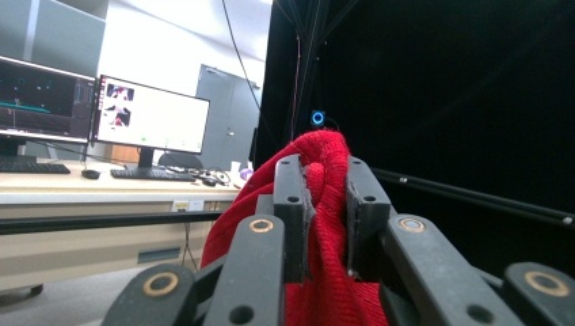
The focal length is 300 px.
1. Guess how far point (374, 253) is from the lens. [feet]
0.3 feet
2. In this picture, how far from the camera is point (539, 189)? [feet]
2.8 feet
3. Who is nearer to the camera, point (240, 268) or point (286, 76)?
point (240, 268)
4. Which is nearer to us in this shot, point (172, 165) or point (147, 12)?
point (172, 165)
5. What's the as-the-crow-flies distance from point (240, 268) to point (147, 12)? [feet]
16.7 feet
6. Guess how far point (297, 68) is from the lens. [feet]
4.9 feet
